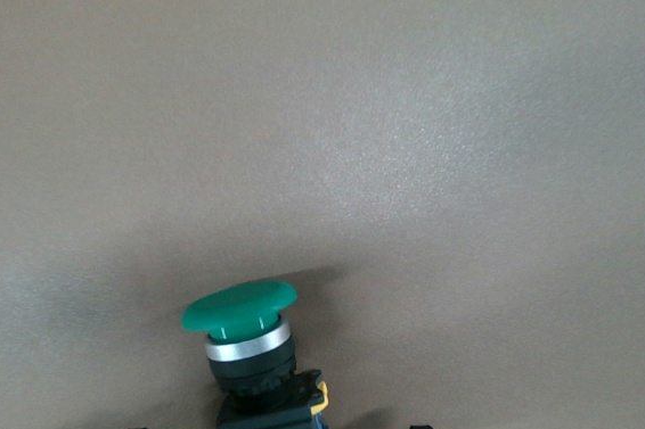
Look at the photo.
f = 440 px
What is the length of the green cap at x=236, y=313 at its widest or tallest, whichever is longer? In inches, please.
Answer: Maybe 1.5 in.
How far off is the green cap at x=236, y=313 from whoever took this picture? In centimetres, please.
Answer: 14.9 cm from the camera.
